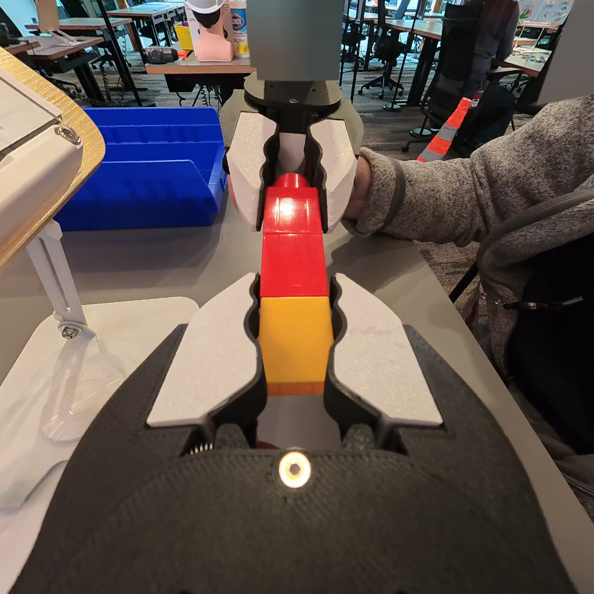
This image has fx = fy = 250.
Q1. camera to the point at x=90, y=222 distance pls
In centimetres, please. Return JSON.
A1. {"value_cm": 36.2}

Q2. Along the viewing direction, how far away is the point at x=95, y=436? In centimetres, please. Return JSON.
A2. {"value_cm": 5.8}

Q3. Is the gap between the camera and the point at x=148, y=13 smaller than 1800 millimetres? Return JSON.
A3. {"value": false}

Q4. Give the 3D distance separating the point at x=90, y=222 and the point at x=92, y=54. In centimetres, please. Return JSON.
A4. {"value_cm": 371.4}

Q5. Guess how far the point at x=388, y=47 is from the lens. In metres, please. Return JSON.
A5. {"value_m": 3.770}

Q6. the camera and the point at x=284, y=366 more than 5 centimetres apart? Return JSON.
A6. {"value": true}

